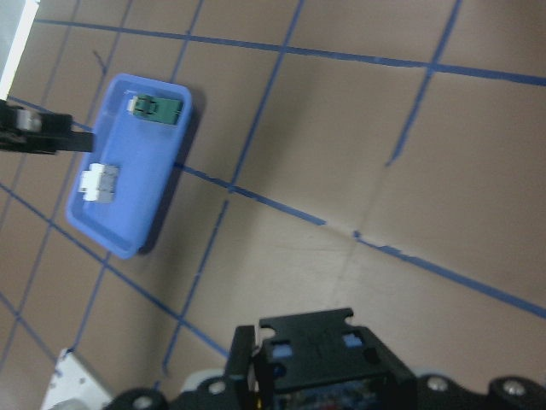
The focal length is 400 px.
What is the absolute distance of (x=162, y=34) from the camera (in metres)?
0.819

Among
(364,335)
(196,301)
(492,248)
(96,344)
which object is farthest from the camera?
(96,344)

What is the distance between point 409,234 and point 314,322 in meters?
0.381

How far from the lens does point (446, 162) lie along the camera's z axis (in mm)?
482

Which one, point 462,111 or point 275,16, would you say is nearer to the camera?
point 462,111

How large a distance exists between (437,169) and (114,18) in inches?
32.29

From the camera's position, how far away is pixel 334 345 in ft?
0.434

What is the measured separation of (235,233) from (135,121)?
361mm

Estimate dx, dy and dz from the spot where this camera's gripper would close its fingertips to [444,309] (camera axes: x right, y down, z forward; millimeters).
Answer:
(185, 63, 299)

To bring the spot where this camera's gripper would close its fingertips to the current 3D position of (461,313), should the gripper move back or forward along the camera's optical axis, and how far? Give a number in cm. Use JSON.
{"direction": "forward", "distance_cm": 28.9}

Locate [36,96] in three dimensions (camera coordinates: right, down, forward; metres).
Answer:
(-0.649, -0.294, 1.076)

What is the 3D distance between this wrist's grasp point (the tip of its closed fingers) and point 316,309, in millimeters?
410

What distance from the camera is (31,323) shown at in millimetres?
913

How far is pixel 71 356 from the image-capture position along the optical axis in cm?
80.9

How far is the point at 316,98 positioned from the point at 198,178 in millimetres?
250

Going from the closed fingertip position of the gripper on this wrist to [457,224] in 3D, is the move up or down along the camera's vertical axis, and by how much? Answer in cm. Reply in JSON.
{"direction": "up", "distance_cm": 3.5}

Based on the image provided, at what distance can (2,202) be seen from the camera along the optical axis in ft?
3.560

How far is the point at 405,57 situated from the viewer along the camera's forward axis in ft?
1.737

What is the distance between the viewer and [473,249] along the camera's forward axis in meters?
0.452

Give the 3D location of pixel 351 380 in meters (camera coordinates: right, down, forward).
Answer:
(0.023, 0.053, 0.119)

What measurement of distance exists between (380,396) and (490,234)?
0.387m

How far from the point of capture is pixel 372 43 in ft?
1.832

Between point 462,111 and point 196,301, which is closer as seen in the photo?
point 462,111

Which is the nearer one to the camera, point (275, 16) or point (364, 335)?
point (364, 335)

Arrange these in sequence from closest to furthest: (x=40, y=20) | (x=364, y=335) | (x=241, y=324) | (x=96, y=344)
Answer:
(x=364, y=335), (x=241, y=324), (x=96, y=344), (x=40, y=20)

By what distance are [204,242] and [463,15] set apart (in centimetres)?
49.7

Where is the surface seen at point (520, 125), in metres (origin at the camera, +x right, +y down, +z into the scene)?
(0.277, -0.089, 0.445)
